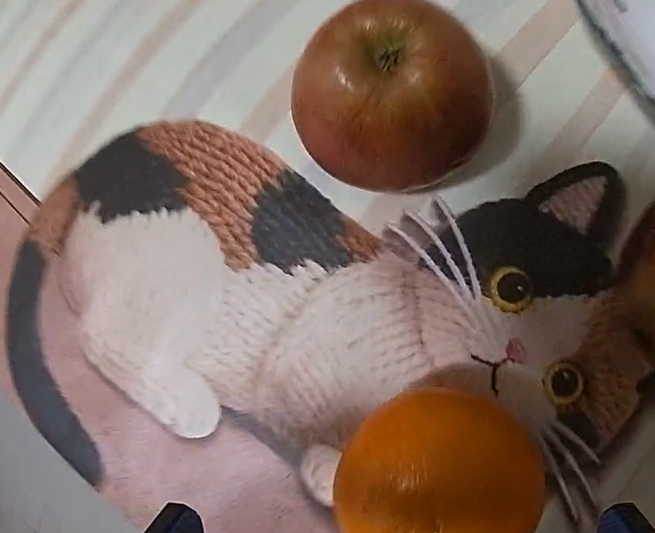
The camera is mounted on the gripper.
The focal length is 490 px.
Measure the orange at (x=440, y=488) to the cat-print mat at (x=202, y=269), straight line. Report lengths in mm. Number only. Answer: 120
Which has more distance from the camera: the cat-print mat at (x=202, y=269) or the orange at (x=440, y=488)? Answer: cat-print mat
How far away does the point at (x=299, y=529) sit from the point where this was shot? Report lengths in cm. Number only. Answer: 16.7
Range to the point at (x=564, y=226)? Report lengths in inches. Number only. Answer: 6.5
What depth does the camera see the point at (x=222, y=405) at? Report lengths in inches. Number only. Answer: 7.1
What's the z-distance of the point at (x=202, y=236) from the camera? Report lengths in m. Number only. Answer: 0.190
